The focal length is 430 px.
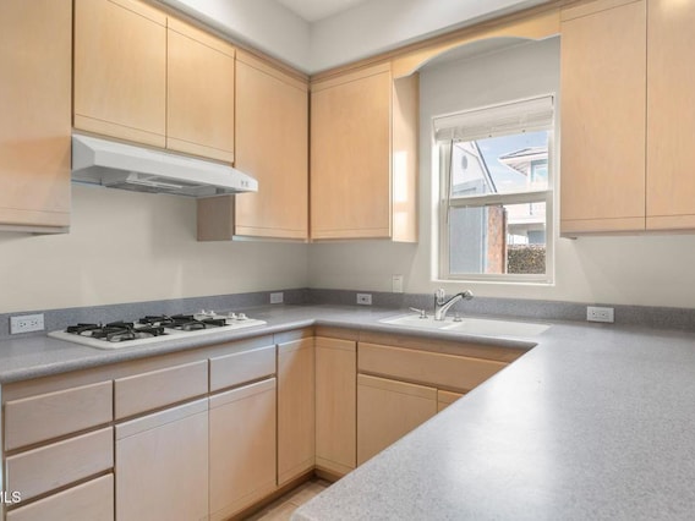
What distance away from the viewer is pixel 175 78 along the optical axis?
2129mm

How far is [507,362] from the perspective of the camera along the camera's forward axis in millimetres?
1794

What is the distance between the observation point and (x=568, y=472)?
0.68 meters

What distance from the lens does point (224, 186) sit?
85.0 inches

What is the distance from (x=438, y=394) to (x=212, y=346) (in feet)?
3.45

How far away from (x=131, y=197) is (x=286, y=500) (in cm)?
179

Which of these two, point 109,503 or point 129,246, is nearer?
point 109,503

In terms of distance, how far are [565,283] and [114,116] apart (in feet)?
7.74

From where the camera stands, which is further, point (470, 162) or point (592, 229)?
point (470, 162)

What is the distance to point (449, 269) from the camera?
9.23ft

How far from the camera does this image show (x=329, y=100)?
2.82 metres

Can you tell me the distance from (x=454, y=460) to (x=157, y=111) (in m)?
2.01

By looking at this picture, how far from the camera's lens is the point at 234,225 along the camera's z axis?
2.42 meters

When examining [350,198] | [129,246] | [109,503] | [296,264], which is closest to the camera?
[109,503]

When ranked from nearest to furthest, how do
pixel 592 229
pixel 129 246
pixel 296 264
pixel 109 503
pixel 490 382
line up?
pixel 490 382, pixel 109 503, pixel 592 229, pixel 129 246, pixel 296 264

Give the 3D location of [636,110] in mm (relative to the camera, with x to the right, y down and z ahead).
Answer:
(1235, -639, 1794)

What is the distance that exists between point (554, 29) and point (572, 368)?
1.63 meters

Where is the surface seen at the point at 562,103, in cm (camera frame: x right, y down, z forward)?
(100, -73, 197)

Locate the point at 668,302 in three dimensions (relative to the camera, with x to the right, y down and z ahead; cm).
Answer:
(155, 20, 202)

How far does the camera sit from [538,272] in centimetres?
249

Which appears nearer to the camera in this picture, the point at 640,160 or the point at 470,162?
the point at 640,160

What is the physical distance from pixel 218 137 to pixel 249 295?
1.07 meters

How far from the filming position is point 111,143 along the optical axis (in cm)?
187
